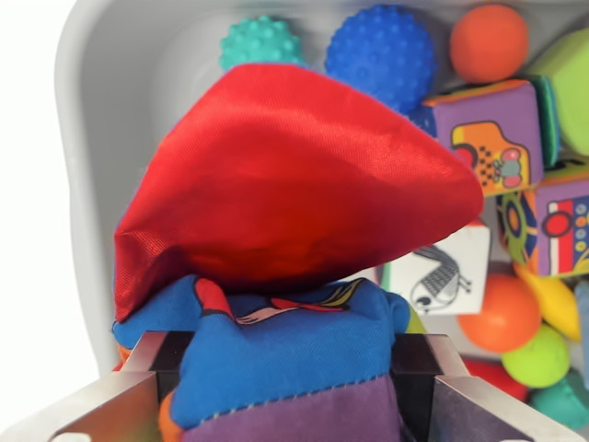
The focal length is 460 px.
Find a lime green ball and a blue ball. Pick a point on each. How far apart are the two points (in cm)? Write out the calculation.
Lime green ball: at (538, 364), depth ≈ 43.1 cm
Blue ball: at (381, 51), depth ≈ 33.1 cm
Gap across the image ≈ 29.9 cm
Depth gap = 43.1 - 33.1 = 10.0 cm
Total distance = √(gap across the image² + depth gap²) = √(29.9² + 10.0²) = 31.5 cm
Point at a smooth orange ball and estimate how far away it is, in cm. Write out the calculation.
Location: (490, 40)
Edges: (450, 44), (528, 44)
Size in the image = 528 - 450 = 78 px
True size ≈ 5.8 cm
Distance from the camera = focal length × true size / size in the image = 460 × 5.8 / 78 = 34.2 cm
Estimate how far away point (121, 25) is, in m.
0.334
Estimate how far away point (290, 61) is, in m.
0.356
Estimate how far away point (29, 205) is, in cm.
44.7
